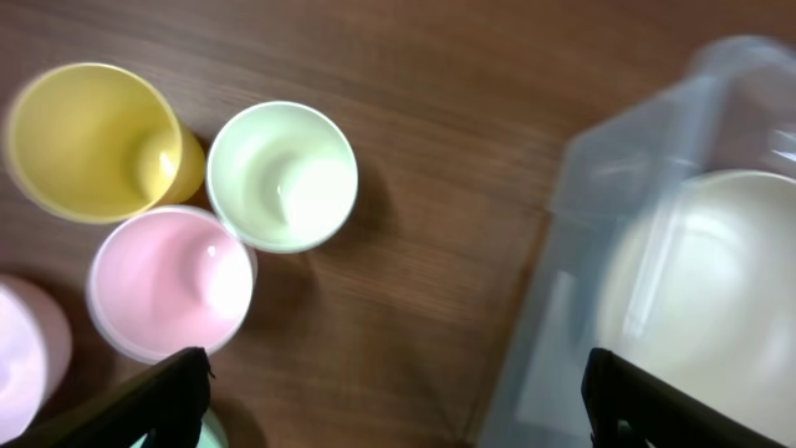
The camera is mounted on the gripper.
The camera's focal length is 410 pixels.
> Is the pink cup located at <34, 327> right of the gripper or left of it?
Left
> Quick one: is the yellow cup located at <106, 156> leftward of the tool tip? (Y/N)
Y
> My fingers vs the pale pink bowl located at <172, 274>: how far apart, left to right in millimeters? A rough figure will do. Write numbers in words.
One hundred fifty-one millimetres to the left
